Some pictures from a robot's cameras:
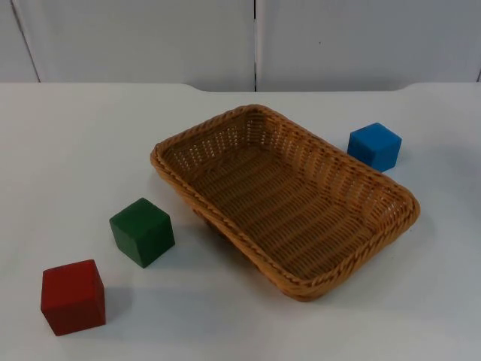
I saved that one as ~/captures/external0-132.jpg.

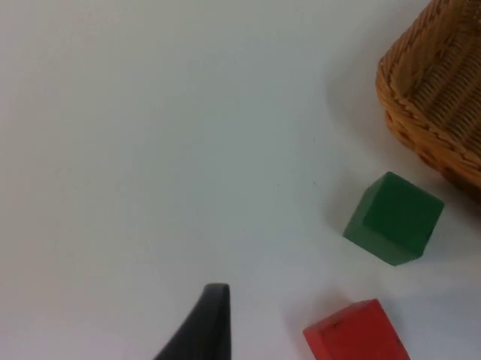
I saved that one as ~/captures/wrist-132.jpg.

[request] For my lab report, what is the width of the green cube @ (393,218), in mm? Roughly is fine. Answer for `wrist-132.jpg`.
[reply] 63
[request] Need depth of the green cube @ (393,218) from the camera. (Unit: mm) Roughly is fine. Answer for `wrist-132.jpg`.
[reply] 342
